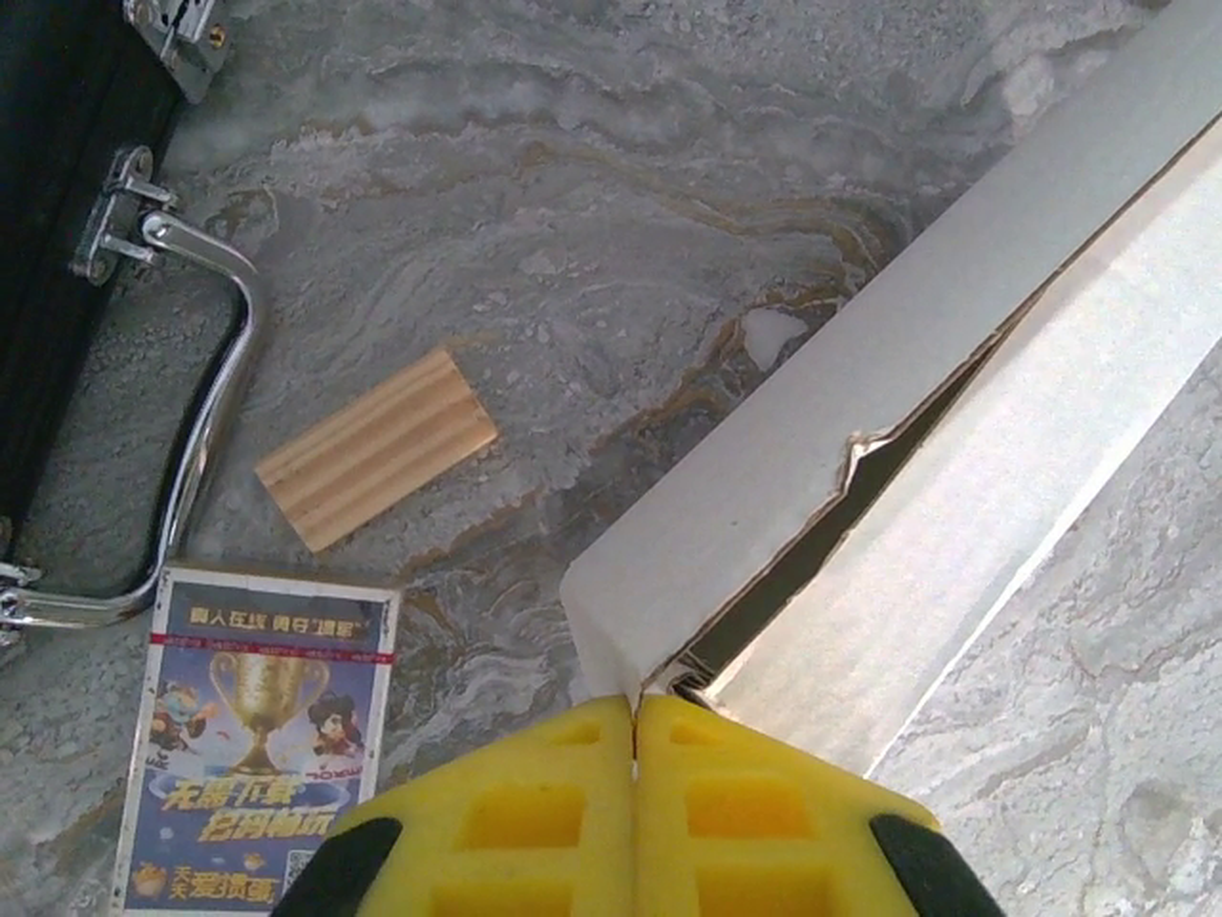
**Question:** What's the physical length of the ridged wooden block?
Options: 4.3 inches | 2.3 inches
**Answer:** 2.3 inches

**Question:** How broad is the ridged wooden block?
Options: 2.2 inches | 1.1 inches
**Answer:** 1.1 inches

**Question:** From the camera, how far is the printed card?
Options: 3.8 inches | 7.5 inches
**Answer:** 7.5 inches

**Question:** The ridged wooden block is how far from the camera?
Options: 13.9 inches | 8.0 inches | 4.6 inches | 2.6 inches
**Answer:** 8.0 inches

